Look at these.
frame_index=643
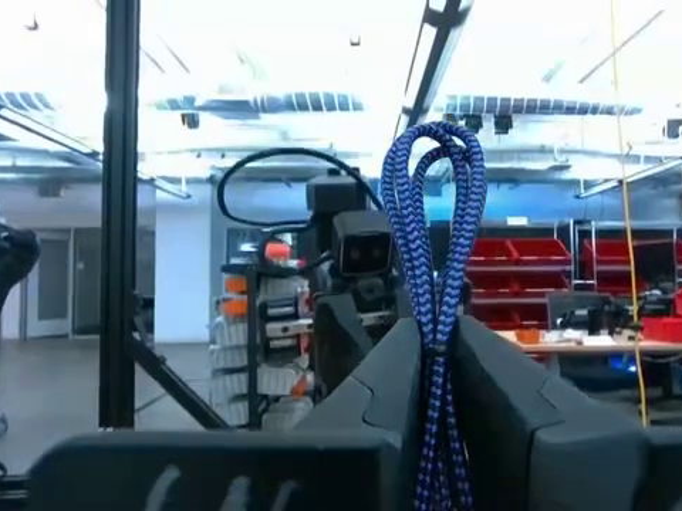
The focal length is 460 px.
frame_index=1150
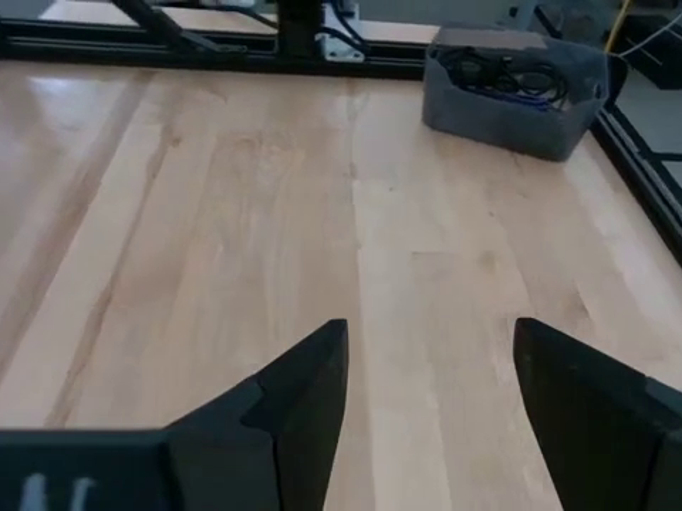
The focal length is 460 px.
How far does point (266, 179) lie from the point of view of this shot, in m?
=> 0.44 m.
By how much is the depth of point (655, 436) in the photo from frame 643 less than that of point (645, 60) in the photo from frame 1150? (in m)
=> 2.43 m.
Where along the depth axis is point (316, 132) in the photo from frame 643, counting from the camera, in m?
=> 4.90 m.
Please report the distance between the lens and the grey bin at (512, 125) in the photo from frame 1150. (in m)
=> 0.47 m.
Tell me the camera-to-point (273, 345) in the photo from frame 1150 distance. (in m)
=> 0.32 m.
